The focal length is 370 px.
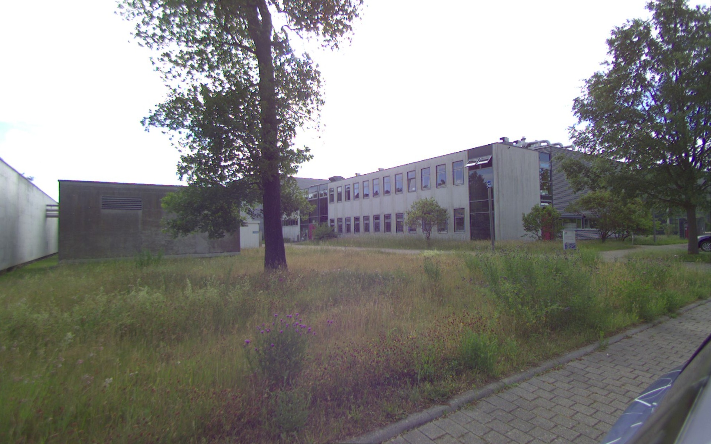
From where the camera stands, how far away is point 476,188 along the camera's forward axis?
31.3 metres

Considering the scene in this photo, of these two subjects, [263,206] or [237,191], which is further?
[263,206]

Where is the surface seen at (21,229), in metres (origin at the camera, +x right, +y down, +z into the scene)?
(-16.98, 0.60, 18.94)

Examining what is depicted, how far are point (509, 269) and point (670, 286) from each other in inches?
192

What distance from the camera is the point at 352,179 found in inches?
1771

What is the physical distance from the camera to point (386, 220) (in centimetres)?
3967

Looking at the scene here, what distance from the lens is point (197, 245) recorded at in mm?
20683

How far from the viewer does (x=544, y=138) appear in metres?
35.2

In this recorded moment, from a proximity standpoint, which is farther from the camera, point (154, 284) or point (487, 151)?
point (487, 151)

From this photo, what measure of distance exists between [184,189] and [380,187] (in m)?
31.1

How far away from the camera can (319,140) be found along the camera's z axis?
15.5 m

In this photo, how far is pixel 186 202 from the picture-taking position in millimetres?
12130

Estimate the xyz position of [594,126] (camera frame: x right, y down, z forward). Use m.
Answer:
(10.67, -3.84, 16.07)

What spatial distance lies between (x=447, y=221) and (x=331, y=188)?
21.0 m

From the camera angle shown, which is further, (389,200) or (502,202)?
(389,200)

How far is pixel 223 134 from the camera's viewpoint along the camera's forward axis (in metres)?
9.29

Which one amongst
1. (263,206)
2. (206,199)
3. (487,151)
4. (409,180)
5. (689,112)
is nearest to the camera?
(206,199)

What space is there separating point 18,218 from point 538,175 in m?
35.4

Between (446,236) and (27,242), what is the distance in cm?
2933

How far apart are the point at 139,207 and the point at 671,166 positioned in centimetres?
2603

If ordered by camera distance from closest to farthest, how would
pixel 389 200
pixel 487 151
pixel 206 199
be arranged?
pixel 206 199
pixel 487 151
pixel 389 200

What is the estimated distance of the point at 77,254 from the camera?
1767 cm

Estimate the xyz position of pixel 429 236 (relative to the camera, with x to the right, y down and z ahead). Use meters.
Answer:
(6.49, 1.48, 30.53)
